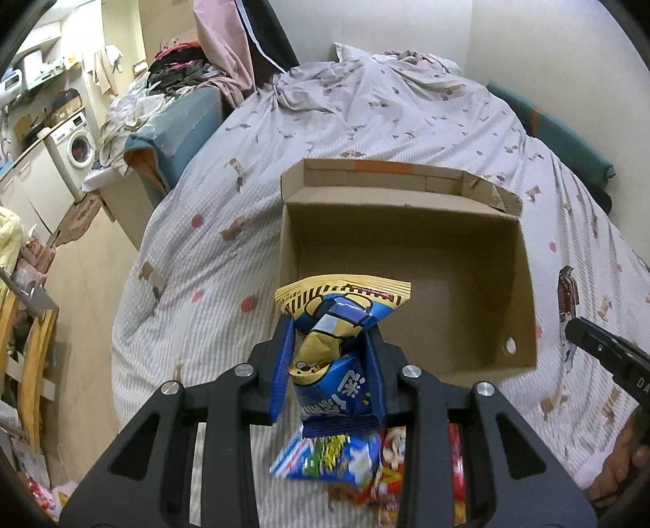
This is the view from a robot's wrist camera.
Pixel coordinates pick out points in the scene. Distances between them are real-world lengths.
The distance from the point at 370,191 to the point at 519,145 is 0.75 meters.
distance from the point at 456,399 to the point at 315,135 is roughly 0.67 meters
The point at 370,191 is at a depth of 0.32 meters.
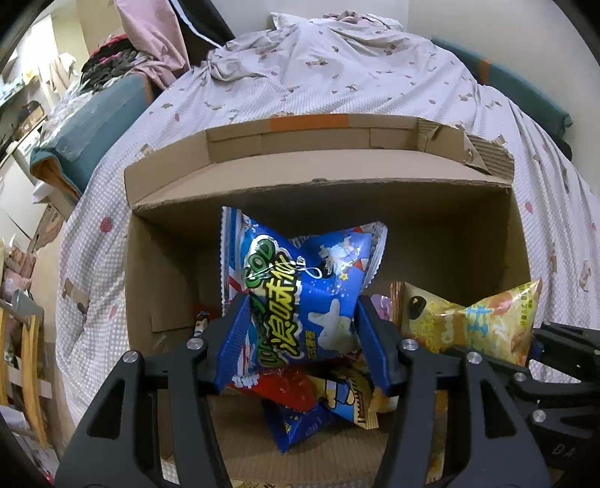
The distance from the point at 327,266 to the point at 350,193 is 0.05 meters.
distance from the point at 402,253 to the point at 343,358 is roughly 0.11 meters
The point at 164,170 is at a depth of 0.17 meters.
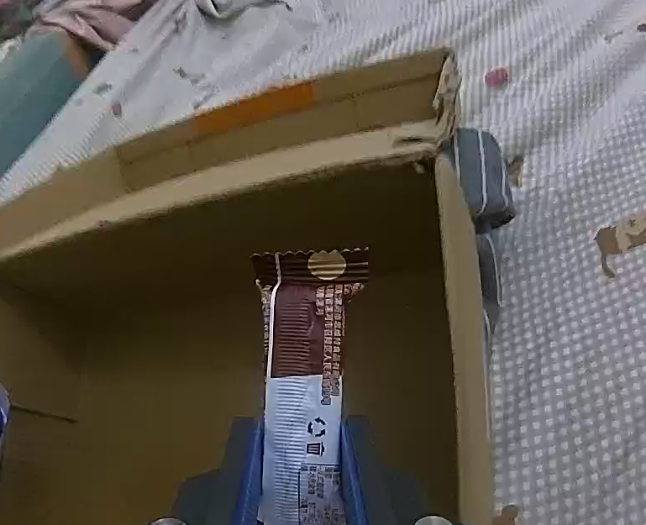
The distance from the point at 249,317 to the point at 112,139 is 0.41 meters.
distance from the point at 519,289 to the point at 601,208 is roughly 0.08 meters
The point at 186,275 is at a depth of 0.29 meters.
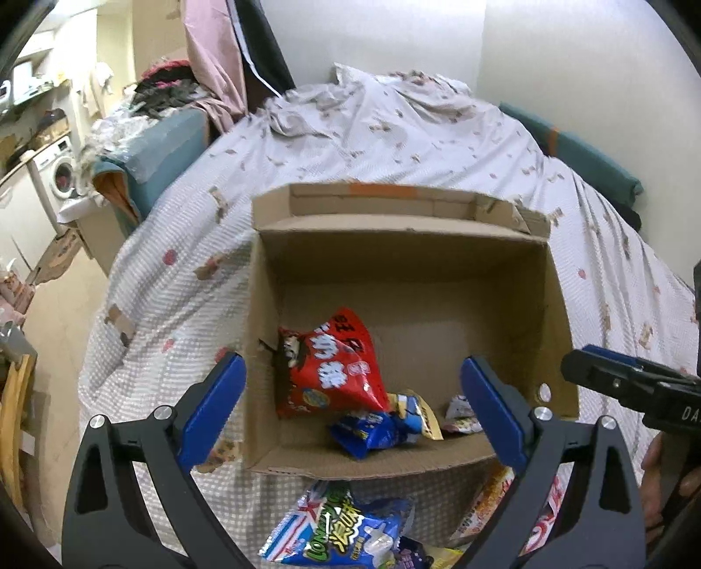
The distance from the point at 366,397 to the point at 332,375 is 0.03 meters.
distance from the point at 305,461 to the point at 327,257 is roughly 0.18 meters
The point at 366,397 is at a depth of 0.20 meters.
